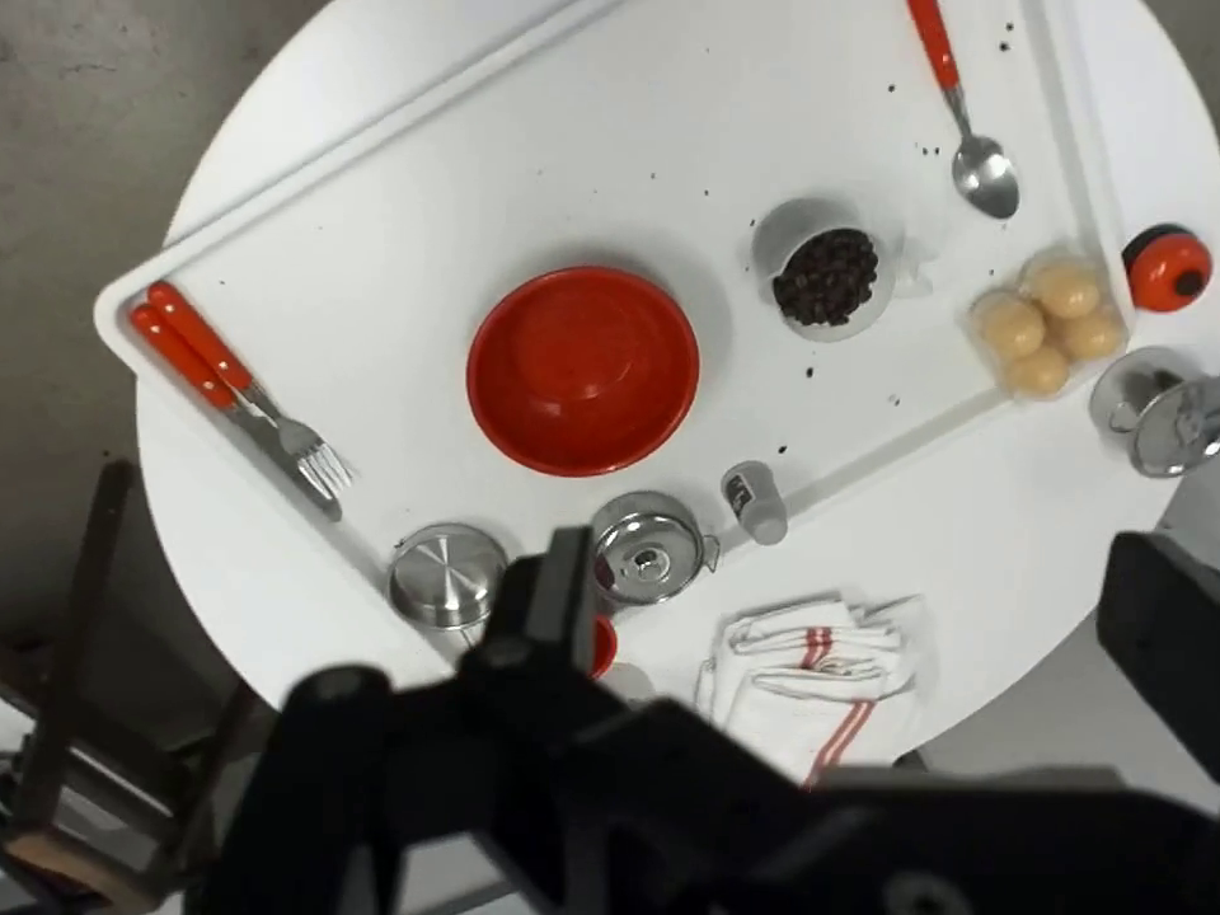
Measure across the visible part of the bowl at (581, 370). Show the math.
Physical span ≈ 16.5 cm
Opposite edges: (467, 372), (698, 372)
Span in the image = 698 − 467 = 231 px
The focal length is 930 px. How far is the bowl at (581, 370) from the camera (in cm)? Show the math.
Depth = focal length × physical span ÷ span in the image = 930 × 16.5 ÷ 231 = 66.4 cm
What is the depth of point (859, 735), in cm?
100.4
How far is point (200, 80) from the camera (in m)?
1.249
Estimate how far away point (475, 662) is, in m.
0.114
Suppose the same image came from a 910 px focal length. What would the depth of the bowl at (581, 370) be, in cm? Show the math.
Depth = focal length × physical span ÷ span in the image = 910 × 16.5 ÷ 231 = 65.0 cm
